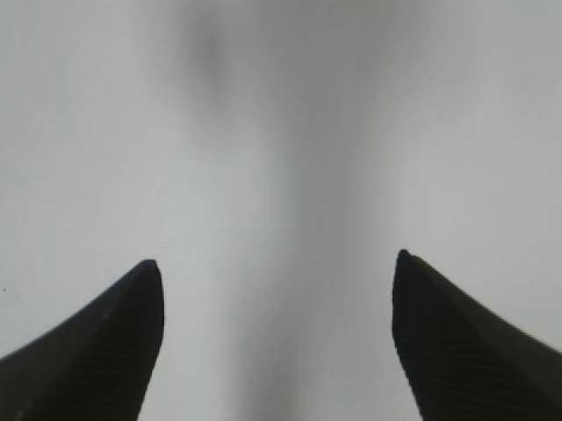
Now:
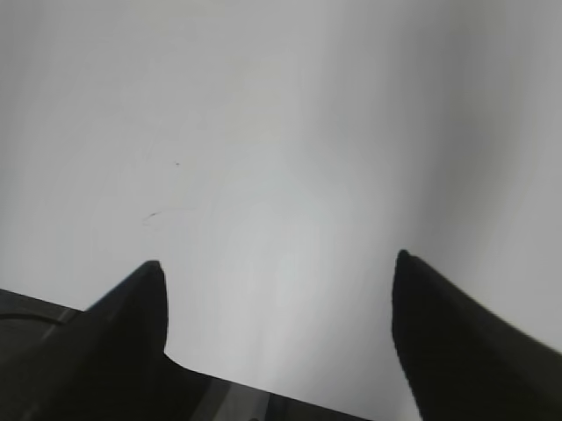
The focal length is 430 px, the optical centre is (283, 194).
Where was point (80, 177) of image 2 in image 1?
out of view
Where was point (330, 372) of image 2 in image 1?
out of view
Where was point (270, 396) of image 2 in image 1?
out of view
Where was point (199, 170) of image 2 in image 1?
out of view
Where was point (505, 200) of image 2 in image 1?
[368, 388]
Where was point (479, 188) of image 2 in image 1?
[334, 384]
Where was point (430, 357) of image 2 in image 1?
on the gripper
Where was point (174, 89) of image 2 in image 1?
out of view
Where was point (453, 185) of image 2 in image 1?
[304, 390]
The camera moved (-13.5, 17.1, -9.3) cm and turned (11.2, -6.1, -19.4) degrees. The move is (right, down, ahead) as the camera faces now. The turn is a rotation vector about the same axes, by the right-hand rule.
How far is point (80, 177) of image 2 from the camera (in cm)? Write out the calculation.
Same point in image 1: out of view, so can't triangulate
Depth ≈ 36.3 cm
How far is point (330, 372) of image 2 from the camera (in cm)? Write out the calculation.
Same point in image 1: out of view, so can't triangulate
Depth ≈ 34.3 cm
